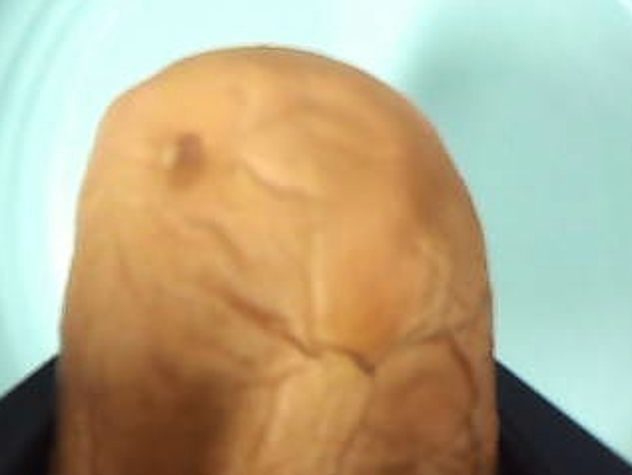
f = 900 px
Q1. How far back from the lens is the spot at [316, 398]?
A1. 3.2 inches

Q2. Range to the spot at [84, 306]?
A2. 3.5 inches

Q3. Work out how far the spot at [479, 46] is from the camera's viewpoint.
A3. 7.8 inches

